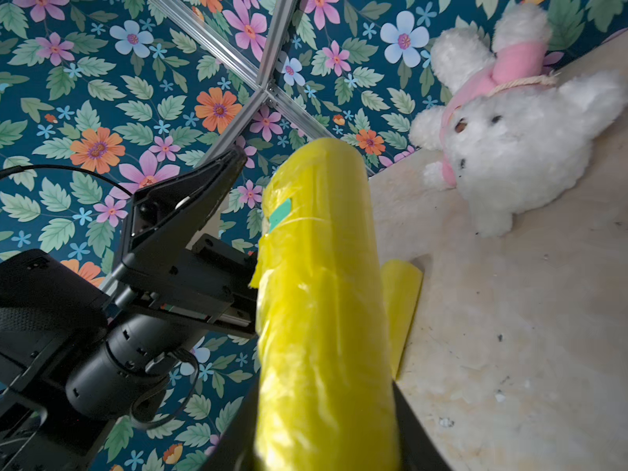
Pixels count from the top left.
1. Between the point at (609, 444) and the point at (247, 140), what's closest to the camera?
The point at (609, 444)
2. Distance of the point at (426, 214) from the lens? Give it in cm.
About 42.8cm
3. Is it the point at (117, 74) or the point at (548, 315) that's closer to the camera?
The point at (548, 315)
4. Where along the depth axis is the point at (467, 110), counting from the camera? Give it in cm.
About 26.1cm
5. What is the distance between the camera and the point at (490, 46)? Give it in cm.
About 40.2cm
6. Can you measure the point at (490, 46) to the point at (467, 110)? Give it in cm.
About 24.4cm
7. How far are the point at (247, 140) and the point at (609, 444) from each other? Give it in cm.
About 72.6cm
